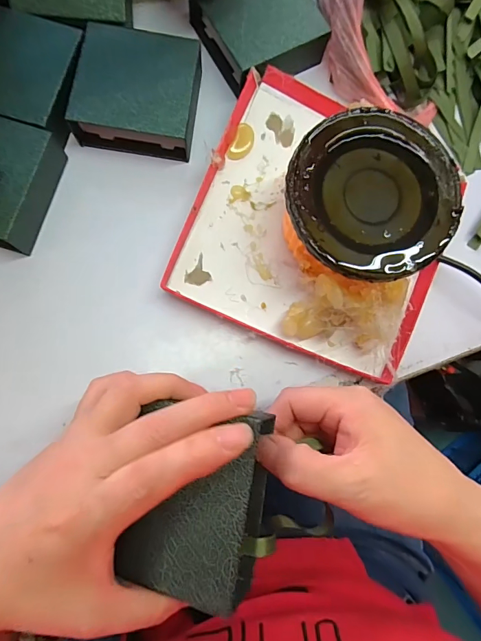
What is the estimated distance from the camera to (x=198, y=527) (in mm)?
199

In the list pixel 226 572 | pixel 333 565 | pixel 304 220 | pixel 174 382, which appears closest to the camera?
pixel 226 572

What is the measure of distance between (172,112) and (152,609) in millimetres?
325

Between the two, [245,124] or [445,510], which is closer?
[445,510]

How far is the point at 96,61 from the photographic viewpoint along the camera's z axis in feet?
1.000

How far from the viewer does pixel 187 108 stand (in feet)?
1.004

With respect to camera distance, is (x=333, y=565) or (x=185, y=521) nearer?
(x=185, y=521)

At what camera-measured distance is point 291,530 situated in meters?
0.263

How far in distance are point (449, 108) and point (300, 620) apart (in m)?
0.429

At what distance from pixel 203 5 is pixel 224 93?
66mm

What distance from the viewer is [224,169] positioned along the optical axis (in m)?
0.319

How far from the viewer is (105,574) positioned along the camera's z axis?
18.3cm

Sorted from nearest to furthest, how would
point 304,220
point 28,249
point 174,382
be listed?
point 174,382
point 304,220
point 28,249

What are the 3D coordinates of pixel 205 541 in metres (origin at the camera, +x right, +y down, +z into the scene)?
(-0.017, 0.109, 0.196)

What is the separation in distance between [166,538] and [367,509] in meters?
0.103

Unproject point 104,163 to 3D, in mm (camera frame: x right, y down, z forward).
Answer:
(-115, -133, 330)

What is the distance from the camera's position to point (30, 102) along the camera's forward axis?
0.981 feet

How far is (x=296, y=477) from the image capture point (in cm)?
20.5

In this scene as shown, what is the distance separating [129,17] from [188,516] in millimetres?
393

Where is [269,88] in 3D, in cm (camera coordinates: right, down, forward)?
(2.4, -19.6, 32.5)

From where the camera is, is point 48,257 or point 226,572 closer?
point 226,572

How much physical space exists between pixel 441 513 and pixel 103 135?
362 millimetres

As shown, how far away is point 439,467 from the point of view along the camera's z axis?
0.211 m
